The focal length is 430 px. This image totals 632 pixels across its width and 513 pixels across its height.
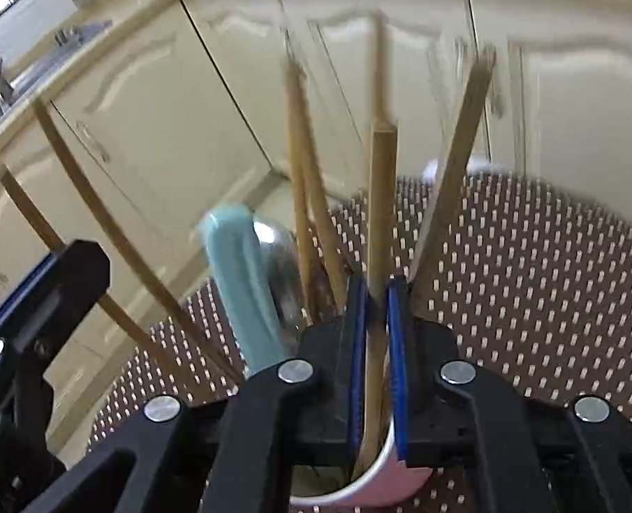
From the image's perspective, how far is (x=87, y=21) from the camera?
113.0cm

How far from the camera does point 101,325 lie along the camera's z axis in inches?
46.82

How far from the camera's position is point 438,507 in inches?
8.86

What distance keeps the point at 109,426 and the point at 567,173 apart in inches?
28.62

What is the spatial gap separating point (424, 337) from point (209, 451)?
0.177ft

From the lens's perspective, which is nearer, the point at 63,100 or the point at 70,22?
the point at 63,100

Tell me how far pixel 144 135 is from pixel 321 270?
105.0 cm

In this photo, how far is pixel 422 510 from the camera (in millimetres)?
227

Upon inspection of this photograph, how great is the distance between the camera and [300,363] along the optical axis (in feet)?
0.28

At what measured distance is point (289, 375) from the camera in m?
0.08

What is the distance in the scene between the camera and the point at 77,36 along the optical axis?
42.06 inches

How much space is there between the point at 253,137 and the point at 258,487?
4.472 feet

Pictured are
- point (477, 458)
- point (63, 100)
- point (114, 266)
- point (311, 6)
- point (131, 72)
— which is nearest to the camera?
point (477, 458)

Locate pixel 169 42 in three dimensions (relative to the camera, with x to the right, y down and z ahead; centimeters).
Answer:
(-40.5, -54.0, 99.0)

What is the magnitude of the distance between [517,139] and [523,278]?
44.9cm

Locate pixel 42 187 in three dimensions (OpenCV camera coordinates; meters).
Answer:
(-0.684, -0.135, 0.904)

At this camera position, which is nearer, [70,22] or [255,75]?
[255,75]

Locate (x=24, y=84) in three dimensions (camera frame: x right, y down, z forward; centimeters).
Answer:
(-89.8, -45.4, 100.1)

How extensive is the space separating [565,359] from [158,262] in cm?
121.0

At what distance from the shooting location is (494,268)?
29.8cm

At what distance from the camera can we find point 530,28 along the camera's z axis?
0.46 metres

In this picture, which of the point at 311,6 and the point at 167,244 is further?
the point at 167,244

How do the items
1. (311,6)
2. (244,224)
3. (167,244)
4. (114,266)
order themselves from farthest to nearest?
(167,244) → (114,266) → (311,6) → (244,224)
